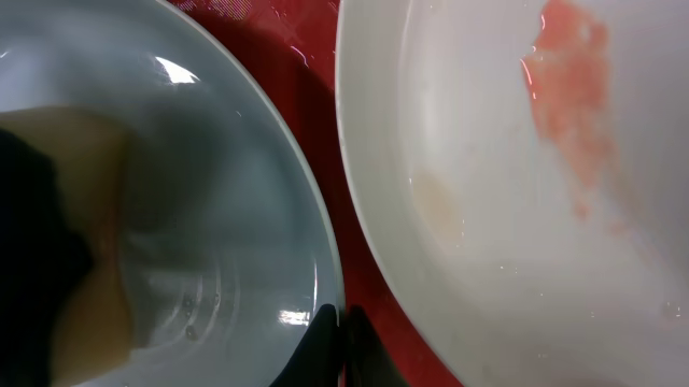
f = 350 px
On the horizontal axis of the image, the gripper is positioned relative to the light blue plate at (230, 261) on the right.
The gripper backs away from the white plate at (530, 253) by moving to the left.
